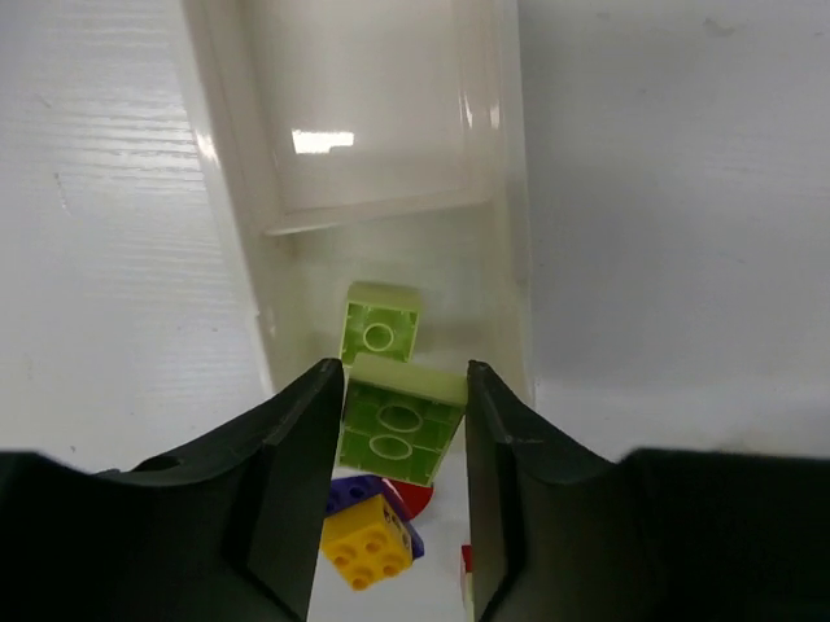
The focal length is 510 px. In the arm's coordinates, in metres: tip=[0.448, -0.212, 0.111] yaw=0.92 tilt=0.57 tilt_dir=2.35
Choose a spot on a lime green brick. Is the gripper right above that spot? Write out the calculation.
Lime green brick: pixel (381, 311)
Where the gripper would land: (394, 372)
Error right in the image ≈ -0.002 m
Error up in the image ≈ -0.004 m
Image right, in the arm's axes = (cos(yaw), sin(yaw)) = (cos(0.92), sin(0.92)) = (0.606, 0.796)
Image up, in the arm's axes = (-sin(yaw), cos(yaw)) = (-0.796, 0.606)
Move = error right · image right + error up · image up = -0.002 · (0.606, 0.796) + (-0.004) · (-0.796, 0.606) = (0.002, -0.004) m
New position = tip + move = (0.448, -0.212) + (0.002, -0.004) = (0.450, -0.216) m
Length of the move = √(0.002² + (-0.004)²) = 0.004 m
Lined up (within 0.02 m)? 0.004 < 0.02, so yes
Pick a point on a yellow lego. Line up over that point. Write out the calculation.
Yellow lego: pixel (367, 543)
Where the gripper would land: (394, 372)
Error right in the image ≈ -0.010 m
Error up in the image ≈ -0.108 m
Image right, in the arm's axes = (cos(yaw), sin(yaw)) = (cos(0.92), sin(0.92)) = (0.606, 0.796)
Image up, in the arm's axes = (-sin(yaw), cos(yaw)) = (-0.796, 0.606)
Move = error right · image right + error up · image up = -0.010 · (0.606, 0.796) + (-0.108) · (-0.796, 0.606) = (0.080, -0.073) m
New position = tip + move = (0.448, -0.212) + (0.080, -0.073) = (0.528, -0.285) m
Length of the move = √(0.080² + (-0.073)²) = 0.108 m
Already lined up (within 0.02 m)? 0.108 ≥ 0.02, so no
